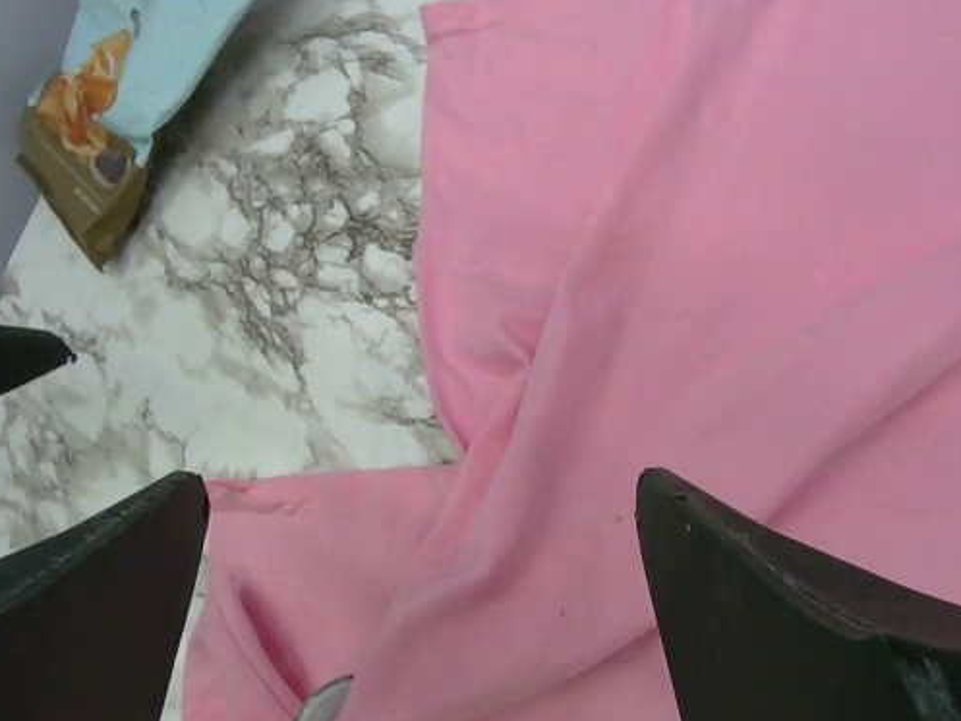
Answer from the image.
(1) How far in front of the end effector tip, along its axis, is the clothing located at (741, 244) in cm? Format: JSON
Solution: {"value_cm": 18.6}
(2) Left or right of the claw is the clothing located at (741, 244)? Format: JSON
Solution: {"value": "right"}
